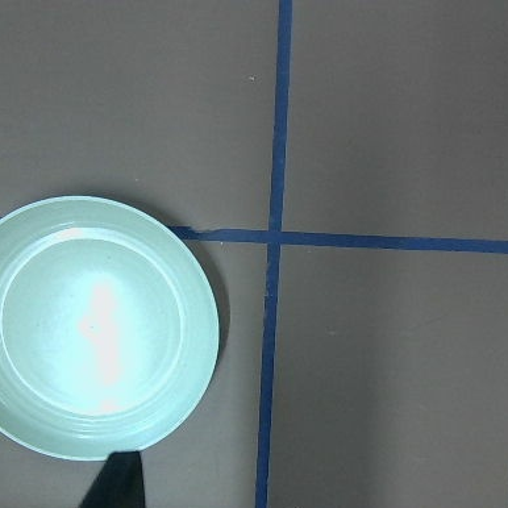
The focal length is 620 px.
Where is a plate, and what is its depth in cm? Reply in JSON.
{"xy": [82, 328], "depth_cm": 46.7}
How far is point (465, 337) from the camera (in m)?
0.494
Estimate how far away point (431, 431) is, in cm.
50.6
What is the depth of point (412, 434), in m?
0.506
